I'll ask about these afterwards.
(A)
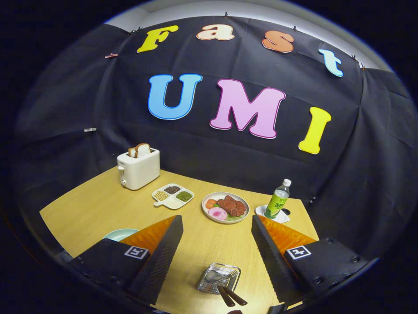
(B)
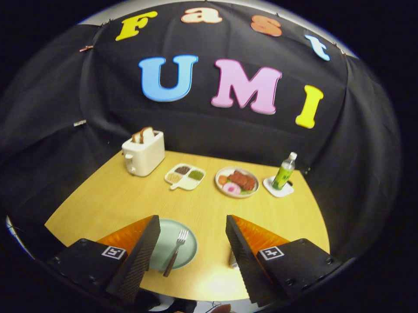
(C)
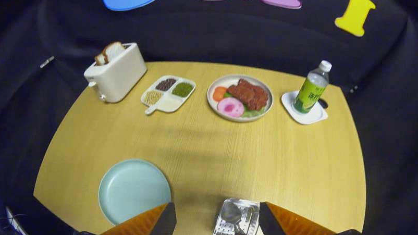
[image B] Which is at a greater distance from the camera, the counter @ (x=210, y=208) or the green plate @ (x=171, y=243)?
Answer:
the counter
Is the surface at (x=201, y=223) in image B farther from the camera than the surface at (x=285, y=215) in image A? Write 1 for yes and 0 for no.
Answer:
0
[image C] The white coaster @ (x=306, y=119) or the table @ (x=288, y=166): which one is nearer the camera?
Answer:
the table
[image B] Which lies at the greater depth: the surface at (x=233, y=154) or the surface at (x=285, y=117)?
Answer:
the surface at (x=233, y=154)
